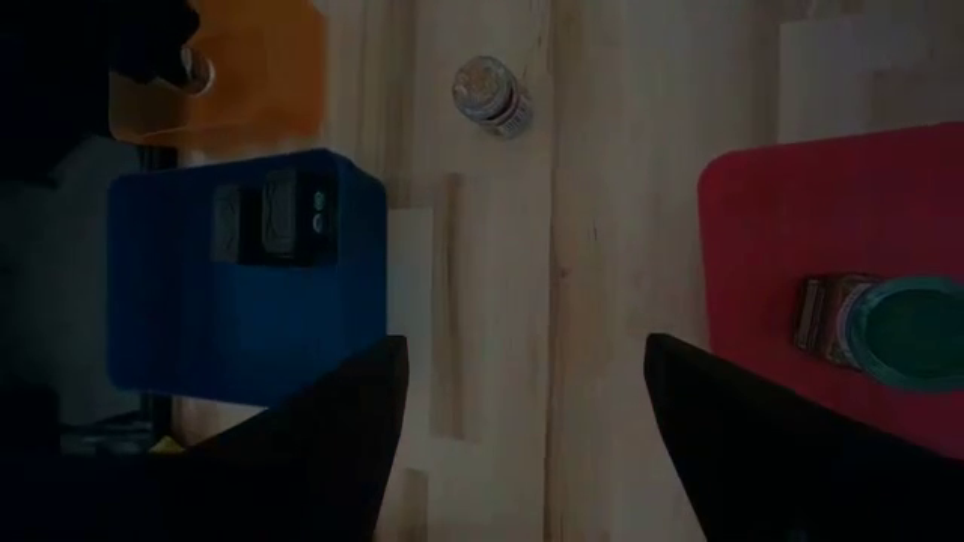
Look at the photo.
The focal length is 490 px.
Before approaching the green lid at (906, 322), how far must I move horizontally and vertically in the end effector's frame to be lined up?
It's 15.4 cm right and 2.7 cm down.
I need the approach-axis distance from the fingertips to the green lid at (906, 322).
Looks like 7.5 cm.
